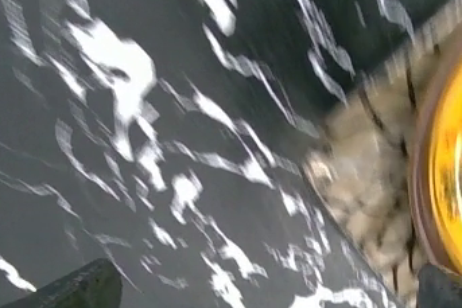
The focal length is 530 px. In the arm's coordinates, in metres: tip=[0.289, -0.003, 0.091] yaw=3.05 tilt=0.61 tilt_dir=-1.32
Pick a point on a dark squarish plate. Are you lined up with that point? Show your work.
Dark squarish plate: pixel (372, 180)
Where the gripper would land if it went straight down: (317, 198)
Gap right in the picture ≈ 0.024 m
Gap up in the picture ≈ 0.015 m
Picture right, in the arm's axes = (cos(yaw), sin(yaw)) = (cos(3.05), sin(3.05)) = (-0.996, 0.091)
Picture up, in the arm's axes = (-sin(yaw), cos(yaw)) = (-0.091, -0.996)
Move = gap right · picture right + gap up · picture up = 0.024 · (-0.996, 0.091) + 0.015 · (-0.091, -0.996) = (-0.025, -0.013) m
Goal = tip + move = (0.289, -0.003) + (-0.025, -0.013) = (0.264, -0.016) m
Distance to move = √((-0.025)² + (-0.013)²) = 0.028 m
Lined up (within 0.02 m)? 0.028 ≥ 0.02, so no
